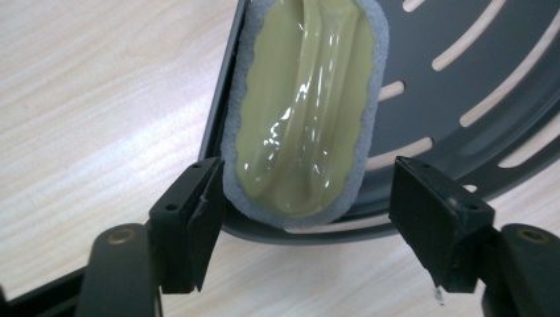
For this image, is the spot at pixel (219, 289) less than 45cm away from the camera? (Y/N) Y
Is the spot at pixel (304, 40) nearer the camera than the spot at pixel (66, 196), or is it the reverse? The spot at pixel (304, 40)
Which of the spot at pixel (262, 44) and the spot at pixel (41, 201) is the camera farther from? The spot at pixel (41, 201)
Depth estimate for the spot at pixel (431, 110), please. 18.2cm
